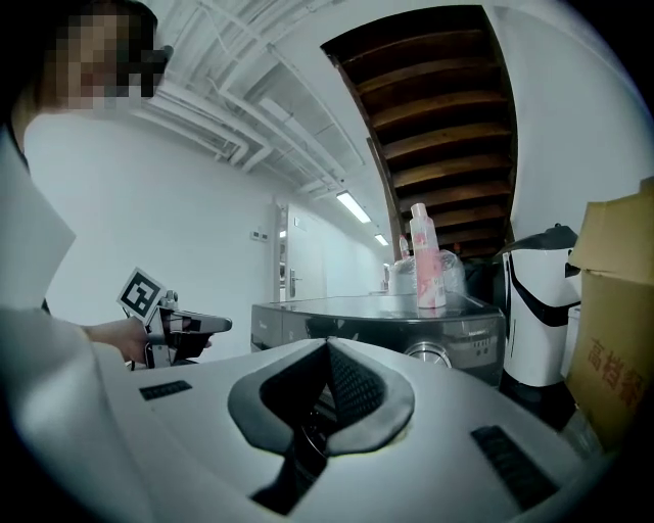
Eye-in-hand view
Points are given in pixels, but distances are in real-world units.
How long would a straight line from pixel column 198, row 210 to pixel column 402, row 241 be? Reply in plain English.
Straight-line distance, pixel column 198, row 210 to pixel column 402, row 241: 1781 mm.
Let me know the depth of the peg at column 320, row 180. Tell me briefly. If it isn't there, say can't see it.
can't see it
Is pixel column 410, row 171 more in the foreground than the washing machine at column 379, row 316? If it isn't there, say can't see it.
No.
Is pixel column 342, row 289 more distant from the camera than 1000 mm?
Yes.
